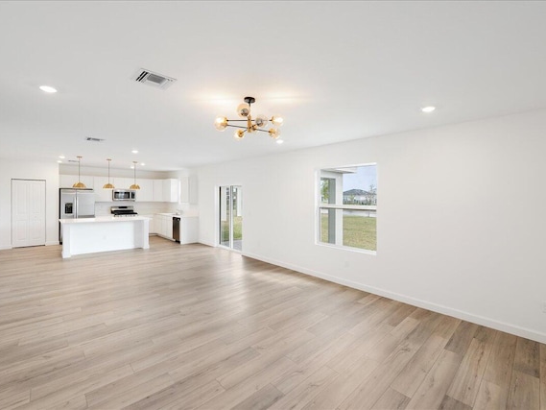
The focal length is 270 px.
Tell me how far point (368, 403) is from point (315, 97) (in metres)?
2.69

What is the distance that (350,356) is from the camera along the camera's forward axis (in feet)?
8.69

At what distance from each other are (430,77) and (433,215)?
213 centimetres

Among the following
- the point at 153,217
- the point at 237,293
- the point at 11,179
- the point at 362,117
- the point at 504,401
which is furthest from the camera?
the point at 153,217

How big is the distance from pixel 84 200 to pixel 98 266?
4088 millimetres

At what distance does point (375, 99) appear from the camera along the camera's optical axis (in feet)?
9.10

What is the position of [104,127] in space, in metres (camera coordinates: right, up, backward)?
(-2.43, 1.12, -3.98)

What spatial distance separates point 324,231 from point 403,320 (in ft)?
7.34

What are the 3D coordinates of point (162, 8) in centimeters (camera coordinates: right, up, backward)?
(-59, 105, -147)

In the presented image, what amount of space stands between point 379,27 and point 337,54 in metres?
0.35

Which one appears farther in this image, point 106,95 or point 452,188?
point 452,188

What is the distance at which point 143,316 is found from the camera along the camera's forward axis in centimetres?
354

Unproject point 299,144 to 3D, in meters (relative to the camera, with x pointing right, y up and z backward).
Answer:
(0.51, 1.12, -5.07)

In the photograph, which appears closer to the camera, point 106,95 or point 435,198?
point 106,95

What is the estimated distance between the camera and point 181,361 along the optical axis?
101 inches

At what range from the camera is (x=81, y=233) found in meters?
7.19

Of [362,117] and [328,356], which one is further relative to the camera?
[362,117]

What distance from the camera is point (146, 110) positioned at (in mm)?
3227

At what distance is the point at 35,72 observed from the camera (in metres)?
2.26

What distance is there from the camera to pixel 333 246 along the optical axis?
16.7 feet

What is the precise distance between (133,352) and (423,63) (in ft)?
11.9

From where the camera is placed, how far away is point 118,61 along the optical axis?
2085 millimetres

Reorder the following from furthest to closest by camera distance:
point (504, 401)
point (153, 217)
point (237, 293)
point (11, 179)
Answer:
point (153, 217)
point (11, 179)
point (237, 293)
point (504, 401)
